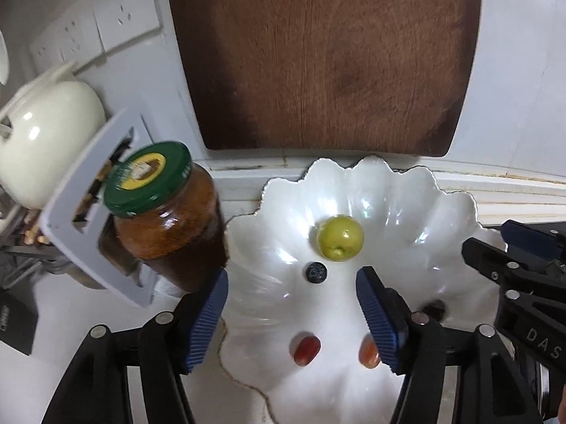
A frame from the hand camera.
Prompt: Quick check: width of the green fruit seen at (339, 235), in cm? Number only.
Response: 4.6

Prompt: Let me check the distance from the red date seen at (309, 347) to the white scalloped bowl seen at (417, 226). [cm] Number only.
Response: 18.2

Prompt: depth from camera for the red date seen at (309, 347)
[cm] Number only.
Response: 18.4

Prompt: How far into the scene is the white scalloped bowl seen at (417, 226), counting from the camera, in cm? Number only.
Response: 26.1

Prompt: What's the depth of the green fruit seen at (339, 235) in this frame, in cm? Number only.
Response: 22.8

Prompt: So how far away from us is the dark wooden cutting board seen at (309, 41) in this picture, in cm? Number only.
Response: 16.4

